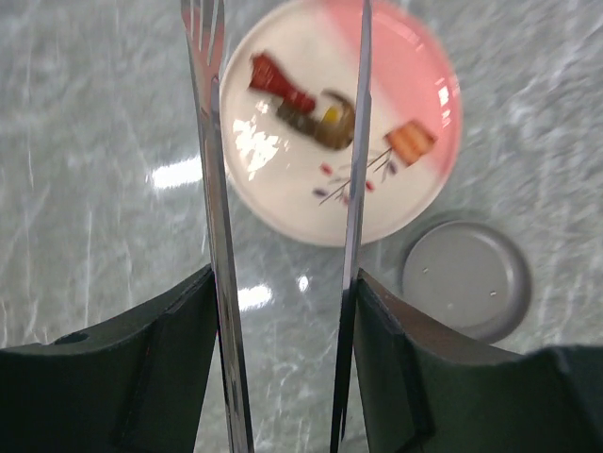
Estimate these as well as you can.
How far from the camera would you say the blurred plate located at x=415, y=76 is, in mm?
316 mm
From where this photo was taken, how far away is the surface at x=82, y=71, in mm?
305 mm
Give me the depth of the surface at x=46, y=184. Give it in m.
0.315 m
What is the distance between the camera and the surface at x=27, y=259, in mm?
321 mm
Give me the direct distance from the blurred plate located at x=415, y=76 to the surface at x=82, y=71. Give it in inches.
11.1 in
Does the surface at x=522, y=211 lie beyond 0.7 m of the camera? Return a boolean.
False
